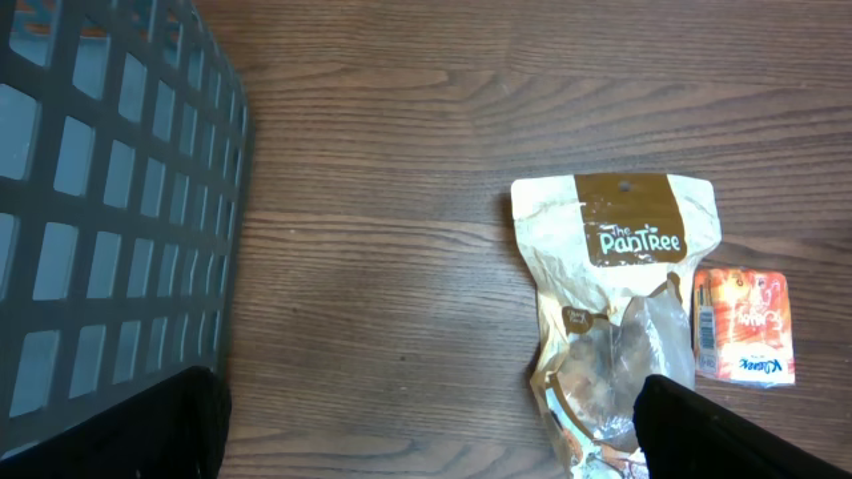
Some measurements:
If this photo were flipped upside down, would the Pantree pouch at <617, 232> appear above the orange packet at <740, 314>?
no

If the image is covered over from the top downward, is the Pantree pouch hidden before the orange packet at <740, 314>?
yes

With pixel x increasing to the right, is the Pantree pouch's x-coordinate minus the image centre's x negative or positive?
positive

As seen from the camera, a string stretched from the gripper to the Pantree pouch would run in which direction, left or right?
right

